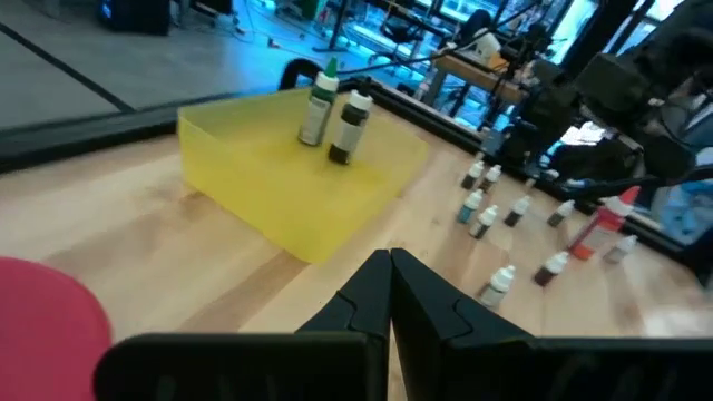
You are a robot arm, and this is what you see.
If the photo were cut along a vertical line running between the white cap at pixel (x=501, y=280) and the green bottle at pixel (x=323, y=95), which piece would hold the white cap at pixel (x=501, y=280), the right or left one?
right
Suppose this picture is shown in a mirrored, selfie-style preview. Does the green bottle at pixel (x=323, y=95) appear on the left or right side of the white cap at pixel (x=501, y=280)?
right
